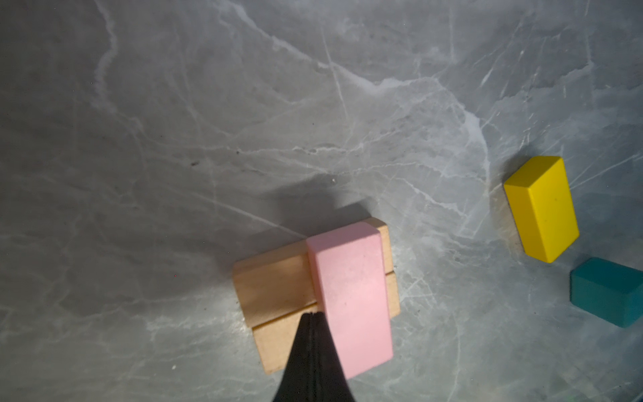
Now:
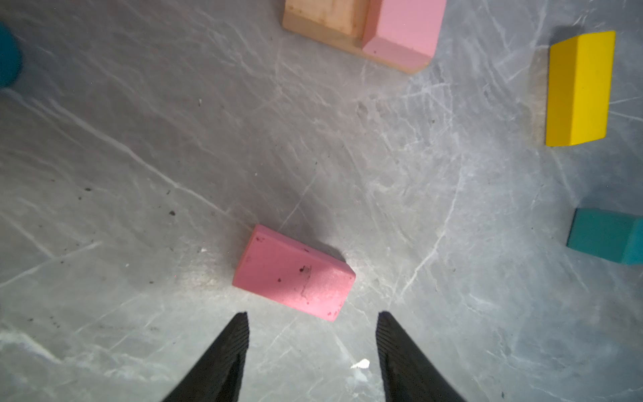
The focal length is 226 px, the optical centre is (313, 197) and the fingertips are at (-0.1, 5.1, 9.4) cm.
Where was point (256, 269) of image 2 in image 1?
out of view
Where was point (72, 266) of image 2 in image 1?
out of view
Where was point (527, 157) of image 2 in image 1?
[512, 271]
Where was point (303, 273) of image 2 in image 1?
out of view
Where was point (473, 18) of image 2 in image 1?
[423, 218]
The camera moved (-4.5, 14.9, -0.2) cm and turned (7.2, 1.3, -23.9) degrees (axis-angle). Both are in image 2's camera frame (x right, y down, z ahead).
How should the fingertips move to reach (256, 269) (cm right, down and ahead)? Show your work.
Same point in image 1: out of view, so can't triangulate
Depth: about 11.2 cm
Right of the camera: about -2.8 cm
Down from the camera: about 3.4 cm
Offset = (right, down, depth) - fingertips = (-2.8, 3.4, 11.2) - (-0.1, 5.1, 9.4) = (-2.7, -1.7, 1.8) cm
Would closing now pinch that exact spot? no
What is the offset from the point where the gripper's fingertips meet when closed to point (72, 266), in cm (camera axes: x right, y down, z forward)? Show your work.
Same point in image 1: out of view, so can't triangulate
Depth: about 10.8 cm
Right of the camera: about -11.5 cm
Down from the camera: about 3.1 cm
Offset = (right, down, depth) - fingertips = (-11.5, 3.1, 10.8) - (-0.1, 5.1, 9.4) = (-11.4, -2.0, 1.4) cm
Would closing now pinch that exact spot? no
